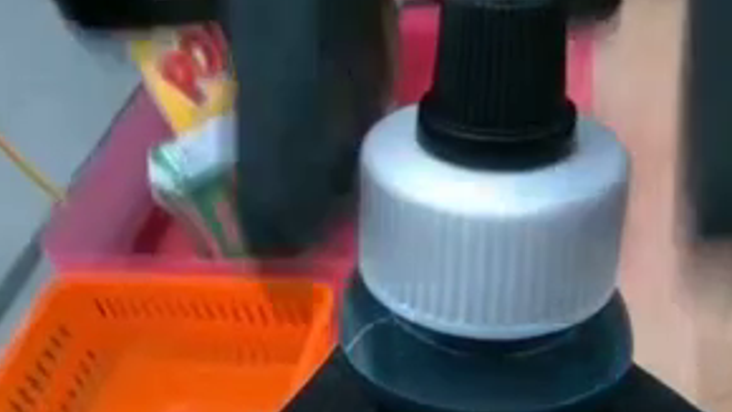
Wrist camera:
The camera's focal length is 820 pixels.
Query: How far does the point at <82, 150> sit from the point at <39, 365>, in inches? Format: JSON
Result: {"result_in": 74}
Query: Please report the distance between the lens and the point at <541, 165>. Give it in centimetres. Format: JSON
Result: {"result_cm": 7}
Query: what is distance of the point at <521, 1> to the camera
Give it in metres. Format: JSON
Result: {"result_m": 0.07}
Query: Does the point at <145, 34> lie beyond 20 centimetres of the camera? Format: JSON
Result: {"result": false}
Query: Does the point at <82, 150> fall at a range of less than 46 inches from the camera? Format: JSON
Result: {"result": false}
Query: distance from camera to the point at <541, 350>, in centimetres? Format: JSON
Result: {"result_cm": 8}
